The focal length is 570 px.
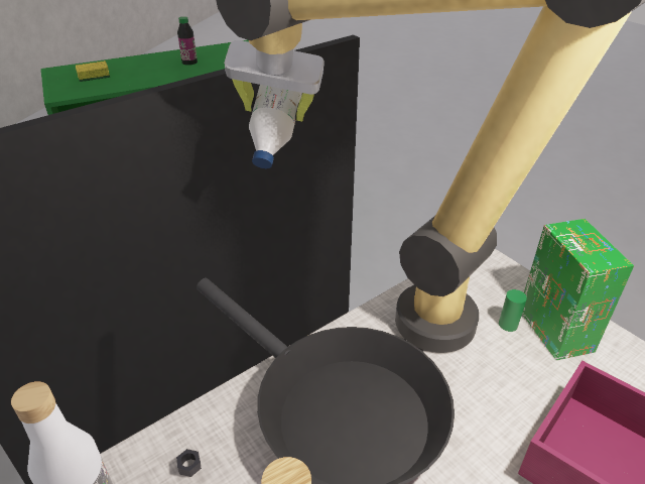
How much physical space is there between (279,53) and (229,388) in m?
0.439

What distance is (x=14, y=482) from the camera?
4.897 feet

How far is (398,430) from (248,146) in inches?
22.94

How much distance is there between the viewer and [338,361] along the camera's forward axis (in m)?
0.790

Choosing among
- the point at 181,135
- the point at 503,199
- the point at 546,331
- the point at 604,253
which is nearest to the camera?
the point at 503,199

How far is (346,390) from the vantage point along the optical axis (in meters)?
0.753

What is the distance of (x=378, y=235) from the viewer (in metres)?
2.335

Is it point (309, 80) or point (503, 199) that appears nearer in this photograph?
point (503, 199)

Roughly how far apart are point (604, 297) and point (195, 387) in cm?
90.3

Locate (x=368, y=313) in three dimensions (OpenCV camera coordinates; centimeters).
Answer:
(7.1, 10.9, 87.2)

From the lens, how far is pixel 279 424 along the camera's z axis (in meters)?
0.709

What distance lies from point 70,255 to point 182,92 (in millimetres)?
325

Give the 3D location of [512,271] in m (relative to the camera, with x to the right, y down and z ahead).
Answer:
(0.318, 0.050, 0.948)

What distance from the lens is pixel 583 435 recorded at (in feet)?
2.302

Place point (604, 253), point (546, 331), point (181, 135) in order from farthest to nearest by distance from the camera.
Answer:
point (181, 135) → point (546, 331) → point (604, 253)

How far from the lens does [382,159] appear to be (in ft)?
9.258

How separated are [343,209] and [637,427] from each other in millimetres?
763

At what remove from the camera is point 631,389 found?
2.222 feet

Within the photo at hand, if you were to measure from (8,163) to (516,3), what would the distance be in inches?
27.15

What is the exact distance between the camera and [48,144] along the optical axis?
32.29 inches

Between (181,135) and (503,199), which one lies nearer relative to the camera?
(503,199)

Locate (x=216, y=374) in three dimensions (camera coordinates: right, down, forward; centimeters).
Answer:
(-24.8, 30.9, 132.0)
